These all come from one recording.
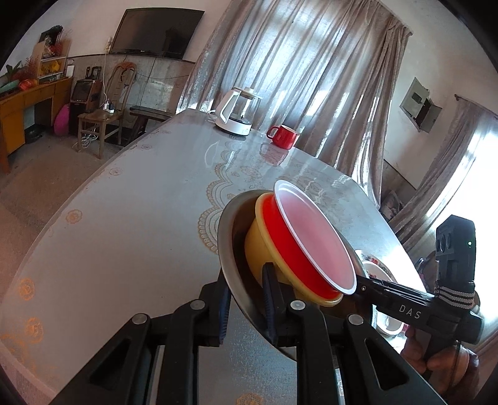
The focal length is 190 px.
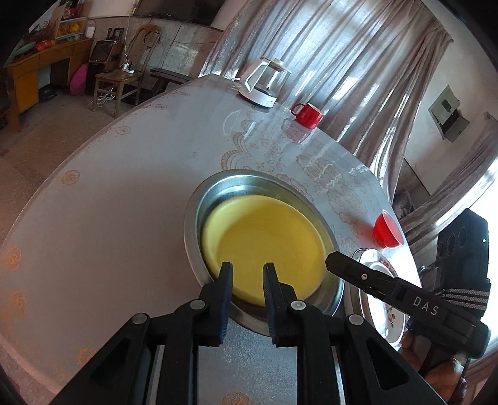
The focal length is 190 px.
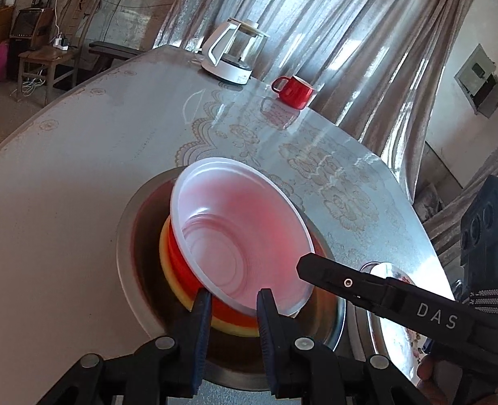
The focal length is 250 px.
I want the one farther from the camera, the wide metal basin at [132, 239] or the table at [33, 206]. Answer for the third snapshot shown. The table.
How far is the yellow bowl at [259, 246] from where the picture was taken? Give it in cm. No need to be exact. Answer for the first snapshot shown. 13 centimetres.
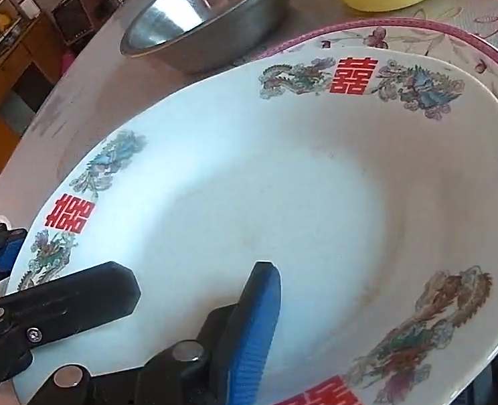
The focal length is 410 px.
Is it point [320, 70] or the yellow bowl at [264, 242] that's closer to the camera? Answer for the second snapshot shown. The yellow bowl at [264, 242].
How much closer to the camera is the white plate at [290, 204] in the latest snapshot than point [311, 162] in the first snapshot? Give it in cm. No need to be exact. 63 centimetres.
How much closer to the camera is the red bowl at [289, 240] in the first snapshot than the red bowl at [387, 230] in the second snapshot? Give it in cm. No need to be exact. 25 centimetres.
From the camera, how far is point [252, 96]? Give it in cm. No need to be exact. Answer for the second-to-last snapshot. 60 centimetres.
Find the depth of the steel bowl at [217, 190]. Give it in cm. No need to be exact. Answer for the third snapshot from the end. 18 centimetres.
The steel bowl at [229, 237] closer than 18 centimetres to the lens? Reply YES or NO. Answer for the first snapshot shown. YES.
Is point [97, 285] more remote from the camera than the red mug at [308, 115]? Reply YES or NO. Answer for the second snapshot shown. NO.
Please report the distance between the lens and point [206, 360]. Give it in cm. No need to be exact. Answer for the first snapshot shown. 14 centimetres.
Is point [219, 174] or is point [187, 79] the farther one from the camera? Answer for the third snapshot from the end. Point [187, 79].
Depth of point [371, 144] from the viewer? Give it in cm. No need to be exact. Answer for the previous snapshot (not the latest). 173 centimetres.
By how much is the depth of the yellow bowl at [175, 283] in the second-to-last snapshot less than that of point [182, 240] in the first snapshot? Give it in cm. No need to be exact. 11 centimetres.
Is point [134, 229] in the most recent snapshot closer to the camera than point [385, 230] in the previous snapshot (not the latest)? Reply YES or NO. YES.
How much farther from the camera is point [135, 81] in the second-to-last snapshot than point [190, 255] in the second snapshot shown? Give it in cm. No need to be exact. 26 centimetres.
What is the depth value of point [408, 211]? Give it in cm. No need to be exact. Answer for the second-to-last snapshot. 70 centimetres.
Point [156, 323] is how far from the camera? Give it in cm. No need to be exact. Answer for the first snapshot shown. 7 centimetres.
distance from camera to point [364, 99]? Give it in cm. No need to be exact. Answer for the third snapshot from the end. 129 centimetres.
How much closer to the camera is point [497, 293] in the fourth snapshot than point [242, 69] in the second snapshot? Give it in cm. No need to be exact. 134 centimetres.
